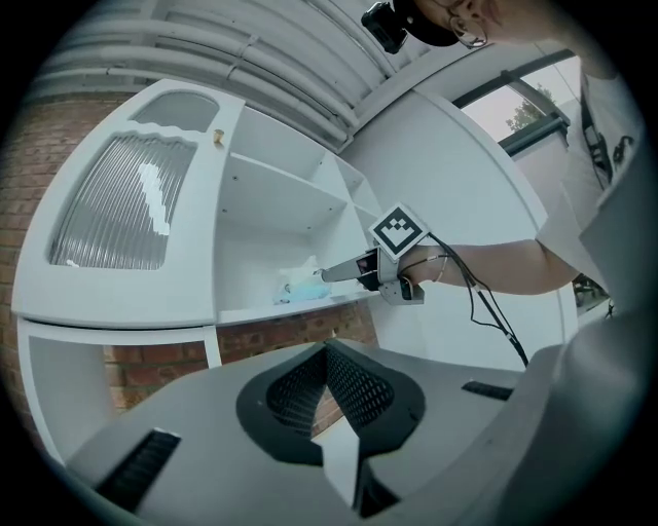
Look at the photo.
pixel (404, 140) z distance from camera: 37.9 in
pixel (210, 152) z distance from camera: 7.9 in
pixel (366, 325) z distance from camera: 33.1 in
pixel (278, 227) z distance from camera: 21.6 in
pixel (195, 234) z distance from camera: 6.2 in
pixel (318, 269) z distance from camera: 13.4 in
